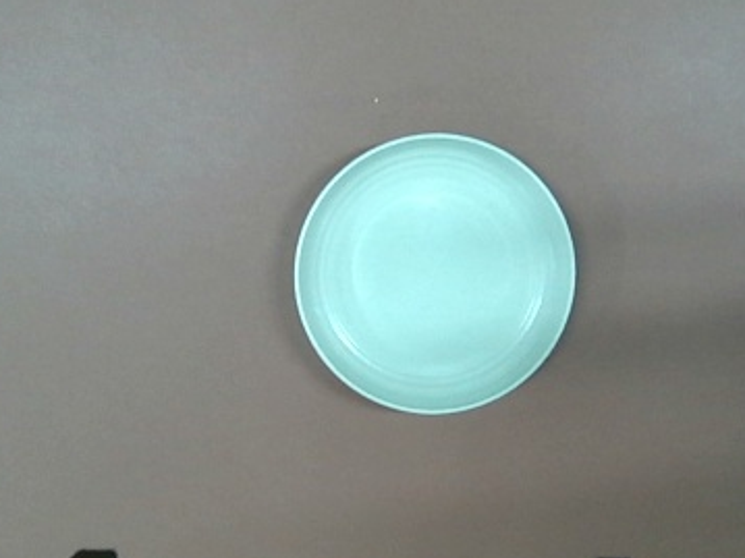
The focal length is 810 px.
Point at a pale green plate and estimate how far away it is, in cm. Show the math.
Location: (434, 260)
Edge pixels: (335, 372), (533, 174)
Span in pixels = √((533 − 335)² + (372 − 174)²) = 280 px
True span ≈ 18.2 cm
Depth = focal length × true span ÷ span in pixels = 810 × 18.2 ÷ 280 = 52.6 cm
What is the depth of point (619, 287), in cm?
53.6
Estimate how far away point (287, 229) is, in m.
0.535
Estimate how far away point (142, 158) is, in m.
0.524
